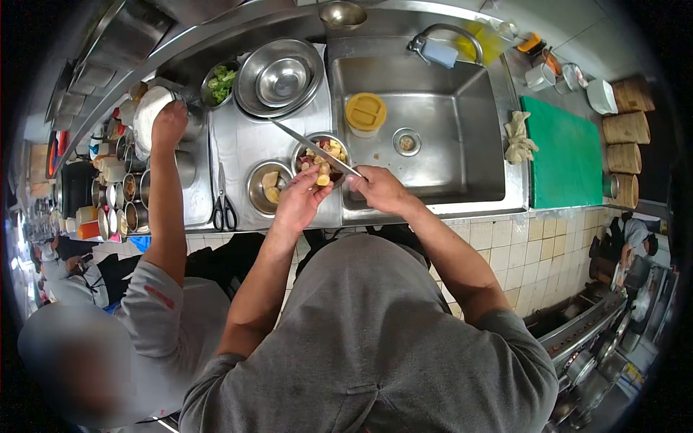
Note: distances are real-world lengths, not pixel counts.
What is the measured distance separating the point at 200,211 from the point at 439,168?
95.6 cm

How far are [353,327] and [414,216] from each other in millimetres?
244

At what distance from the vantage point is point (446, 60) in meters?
0.506

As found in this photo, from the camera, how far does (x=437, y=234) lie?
397 mm

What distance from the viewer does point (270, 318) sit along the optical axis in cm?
38.2

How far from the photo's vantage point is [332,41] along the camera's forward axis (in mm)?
538

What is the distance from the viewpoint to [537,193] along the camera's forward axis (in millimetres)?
547

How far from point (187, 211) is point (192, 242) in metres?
1.495

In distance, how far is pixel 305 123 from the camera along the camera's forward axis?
574 mm

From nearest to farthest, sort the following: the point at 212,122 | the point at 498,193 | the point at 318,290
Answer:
the point at 318,290
the point at 212,122
the point at 498,193

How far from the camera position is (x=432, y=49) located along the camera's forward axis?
0.502 m

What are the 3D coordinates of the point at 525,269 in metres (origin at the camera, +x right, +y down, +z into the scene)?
(1.753, 0.537, 1.634)

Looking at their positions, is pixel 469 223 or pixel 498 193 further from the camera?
pixel 469 223

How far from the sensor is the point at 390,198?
40.5 cm

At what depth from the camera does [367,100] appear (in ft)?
2.345

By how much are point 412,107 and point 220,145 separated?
803 mm

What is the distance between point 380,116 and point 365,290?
24.56 inches

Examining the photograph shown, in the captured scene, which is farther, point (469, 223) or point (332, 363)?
point (469, 223)

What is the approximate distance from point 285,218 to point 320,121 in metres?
0.310

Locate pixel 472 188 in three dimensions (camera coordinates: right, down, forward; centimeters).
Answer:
(56.7, -12.6, 90.0)

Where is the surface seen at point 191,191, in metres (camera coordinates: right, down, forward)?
(-0.557, -0.086, 0.643)

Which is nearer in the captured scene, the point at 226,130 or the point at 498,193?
the point at 226,130

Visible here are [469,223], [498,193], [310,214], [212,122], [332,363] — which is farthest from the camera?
[469,223]
